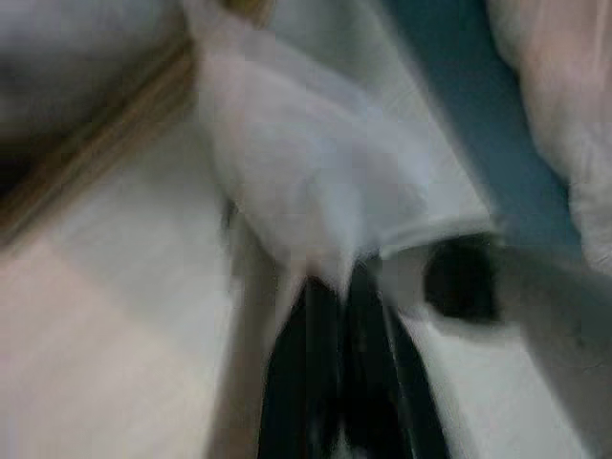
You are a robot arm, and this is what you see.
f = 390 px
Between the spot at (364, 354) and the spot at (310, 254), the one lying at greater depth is the spot at (310, 254).
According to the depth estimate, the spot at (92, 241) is 57.4 centimeters from the camera.
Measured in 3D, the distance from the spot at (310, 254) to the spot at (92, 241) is 58.0 centimeters.
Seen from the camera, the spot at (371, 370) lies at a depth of 6.8 centimeters.
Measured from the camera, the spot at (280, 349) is 7.4 centimeters away.
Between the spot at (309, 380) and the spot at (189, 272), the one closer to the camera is the spot at (309, 380).
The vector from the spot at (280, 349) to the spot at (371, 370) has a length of 1.7 centimeters.
